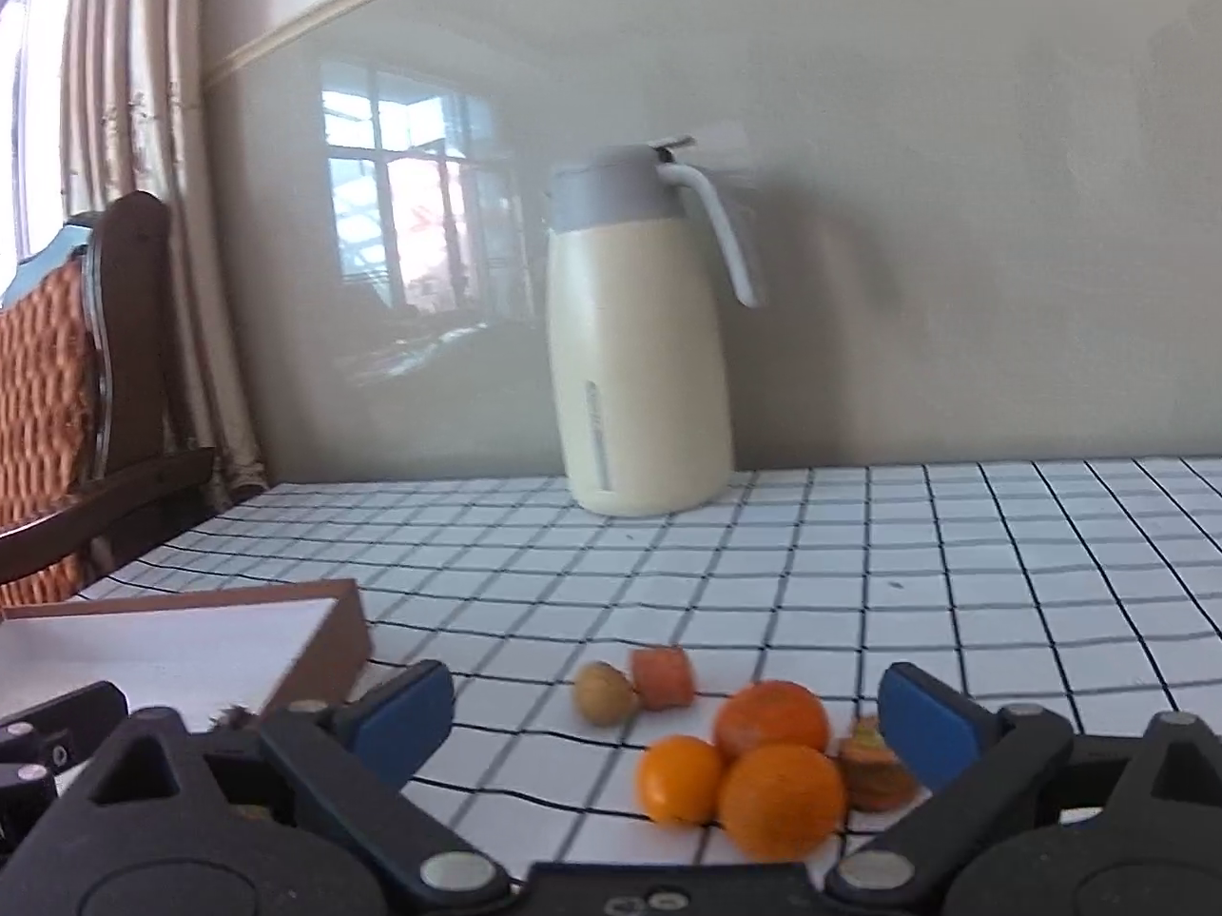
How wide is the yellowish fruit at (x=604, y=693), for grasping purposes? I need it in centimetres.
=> approximately 3.0 cm
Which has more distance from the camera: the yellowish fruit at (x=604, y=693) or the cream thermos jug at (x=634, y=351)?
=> the cream thermos jug
